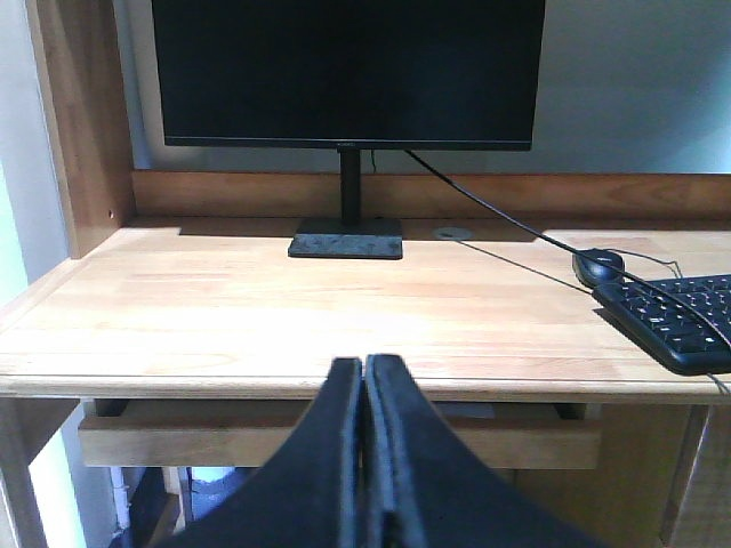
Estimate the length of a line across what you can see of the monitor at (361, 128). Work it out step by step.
Actual size: about 55.1 cm
Edge pixels: (162, 128), (532, 128)
Size in pixels = 532 - 162 = 370 px
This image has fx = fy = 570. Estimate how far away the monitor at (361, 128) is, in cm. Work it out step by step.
Depth = focal length * actual size / size in pixels = 570 * 55.1 / 370 = 84.9 cm
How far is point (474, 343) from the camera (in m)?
0.629
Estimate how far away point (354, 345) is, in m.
0.618
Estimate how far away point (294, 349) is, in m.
0.605
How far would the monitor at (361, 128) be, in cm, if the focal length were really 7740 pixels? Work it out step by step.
Depth = focal length * actual size / size in pixels = 7740 * 55.1 / 370 = 1152.6 cm
